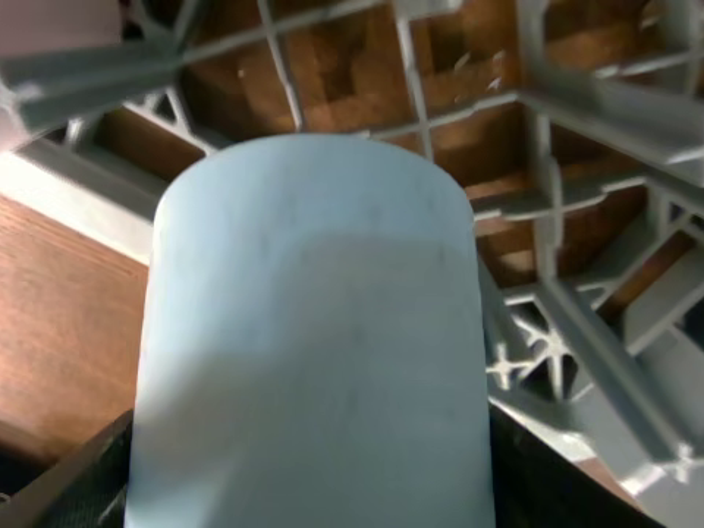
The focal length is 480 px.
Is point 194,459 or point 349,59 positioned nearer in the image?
point 194,459

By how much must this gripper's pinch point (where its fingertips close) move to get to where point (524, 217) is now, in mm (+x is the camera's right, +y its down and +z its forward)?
(68, -50, 76)

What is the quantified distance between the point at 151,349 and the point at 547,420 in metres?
0.167

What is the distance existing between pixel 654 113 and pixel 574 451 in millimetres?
149

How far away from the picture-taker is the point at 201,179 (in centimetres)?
7.9

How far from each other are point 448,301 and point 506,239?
11.5 centimetres

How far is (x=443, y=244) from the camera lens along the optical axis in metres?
0.081

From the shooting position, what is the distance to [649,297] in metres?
0.195

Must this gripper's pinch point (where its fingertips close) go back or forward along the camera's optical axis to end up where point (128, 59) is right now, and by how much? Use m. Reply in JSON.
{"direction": "forward", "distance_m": 0.020}

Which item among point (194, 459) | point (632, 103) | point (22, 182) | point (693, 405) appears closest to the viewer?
point (194, 459)

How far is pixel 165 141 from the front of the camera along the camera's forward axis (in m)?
0.162

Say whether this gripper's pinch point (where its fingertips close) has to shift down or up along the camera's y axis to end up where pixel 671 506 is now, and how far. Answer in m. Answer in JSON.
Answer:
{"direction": "down", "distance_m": 0.044}

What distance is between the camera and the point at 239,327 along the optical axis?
2.72 inches

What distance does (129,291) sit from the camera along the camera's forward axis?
203 millimetres

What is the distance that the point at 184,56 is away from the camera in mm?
147

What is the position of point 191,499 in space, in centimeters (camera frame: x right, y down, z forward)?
(-2.3, 3.3, 6.5)

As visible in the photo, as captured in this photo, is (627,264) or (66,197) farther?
(627,264)

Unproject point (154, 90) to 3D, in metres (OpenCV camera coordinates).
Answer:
(-0.057, -0.050, 0.133)

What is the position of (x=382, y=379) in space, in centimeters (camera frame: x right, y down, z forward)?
(0.4, 1.6, 6.9)

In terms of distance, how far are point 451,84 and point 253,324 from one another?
122mm

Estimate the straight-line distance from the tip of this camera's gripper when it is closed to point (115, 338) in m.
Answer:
0.158

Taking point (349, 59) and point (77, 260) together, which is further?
point (77, 260)

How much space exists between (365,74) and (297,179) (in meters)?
0.097

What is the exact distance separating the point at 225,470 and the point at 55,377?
0.686 feet

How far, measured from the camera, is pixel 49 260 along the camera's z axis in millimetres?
196

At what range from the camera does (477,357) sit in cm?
8.2

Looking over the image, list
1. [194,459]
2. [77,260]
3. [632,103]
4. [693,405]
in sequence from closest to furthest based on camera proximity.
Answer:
[194,459], [632,103], [693,405], [77,260]
